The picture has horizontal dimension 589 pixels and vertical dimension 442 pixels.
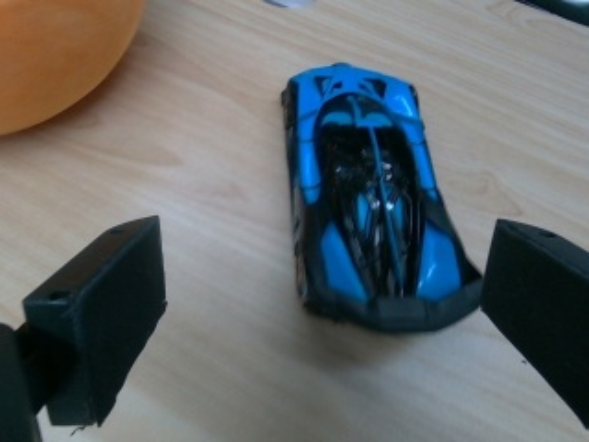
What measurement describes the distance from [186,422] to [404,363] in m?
0.086

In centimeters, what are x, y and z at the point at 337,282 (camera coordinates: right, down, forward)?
(1.6, 2.3, 14.7)

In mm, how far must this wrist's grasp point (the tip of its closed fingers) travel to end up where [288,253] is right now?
68

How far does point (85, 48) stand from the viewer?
165 millimetres

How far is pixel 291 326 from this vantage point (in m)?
0.164

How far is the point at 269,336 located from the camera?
0.161 metres

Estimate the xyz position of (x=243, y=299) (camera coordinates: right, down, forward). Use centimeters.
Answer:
(-2.1, 3.3, 16.7)

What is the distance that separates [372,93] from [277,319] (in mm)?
121

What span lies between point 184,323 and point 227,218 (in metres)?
0.051

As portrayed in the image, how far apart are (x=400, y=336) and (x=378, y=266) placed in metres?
0.037

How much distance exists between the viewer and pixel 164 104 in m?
0.216

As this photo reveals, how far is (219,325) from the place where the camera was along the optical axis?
6.35 inches

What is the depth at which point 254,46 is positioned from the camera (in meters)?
0.247

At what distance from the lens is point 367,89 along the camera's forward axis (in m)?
0.203

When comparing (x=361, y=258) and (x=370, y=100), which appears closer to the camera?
(x=361, y=258)

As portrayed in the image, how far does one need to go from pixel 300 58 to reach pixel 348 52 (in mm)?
32

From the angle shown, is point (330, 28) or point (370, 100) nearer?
point (370, 100)

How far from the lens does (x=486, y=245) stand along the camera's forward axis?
0.635ft

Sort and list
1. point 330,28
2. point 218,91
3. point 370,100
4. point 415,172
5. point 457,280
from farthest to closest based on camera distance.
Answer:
point 330,28 > point 218,91 > point 370,100 > point 415,172 > point 457,280

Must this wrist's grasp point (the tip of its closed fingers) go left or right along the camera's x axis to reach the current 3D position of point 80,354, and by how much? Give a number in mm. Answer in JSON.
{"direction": "left", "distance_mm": 39}

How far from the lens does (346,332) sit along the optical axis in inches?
6.52

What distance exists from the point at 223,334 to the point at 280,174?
0.274 ft

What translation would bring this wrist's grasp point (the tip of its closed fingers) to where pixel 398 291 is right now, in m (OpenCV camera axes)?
(0.032, 0.019, 0.035)

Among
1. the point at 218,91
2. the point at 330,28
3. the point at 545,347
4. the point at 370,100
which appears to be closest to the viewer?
the point at 545,347

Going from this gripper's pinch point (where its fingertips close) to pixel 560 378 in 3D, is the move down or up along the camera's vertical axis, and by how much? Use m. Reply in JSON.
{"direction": "down", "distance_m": 0.022}

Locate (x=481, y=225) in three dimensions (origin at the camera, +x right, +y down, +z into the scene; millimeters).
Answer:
(92, 2, 199)
